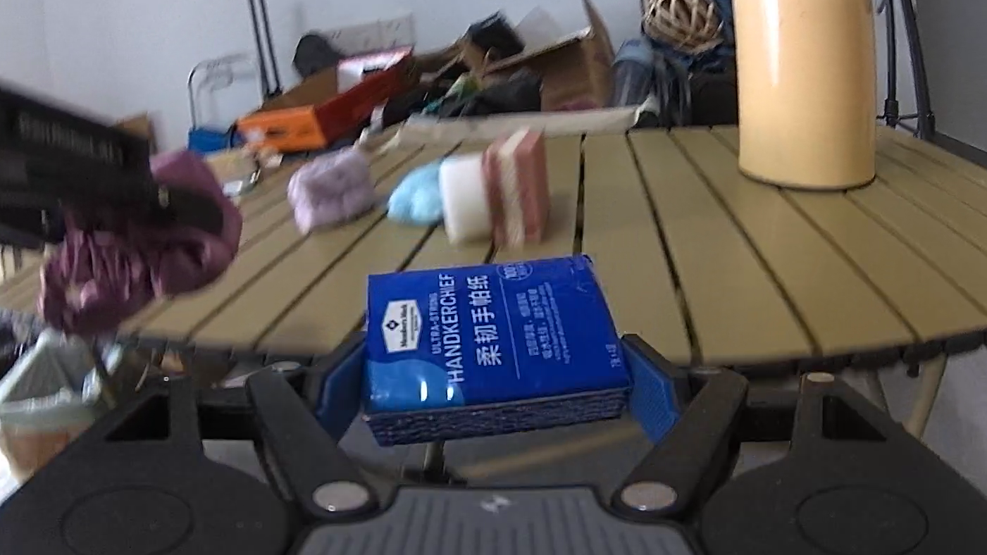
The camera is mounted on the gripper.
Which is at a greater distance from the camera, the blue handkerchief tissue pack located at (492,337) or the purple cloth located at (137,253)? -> the purple cloth
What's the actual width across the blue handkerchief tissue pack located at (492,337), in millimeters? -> around 62 millimeters
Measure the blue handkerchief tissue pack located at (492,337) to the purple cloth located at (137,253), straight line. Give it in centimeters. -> around 15.2 centimeters
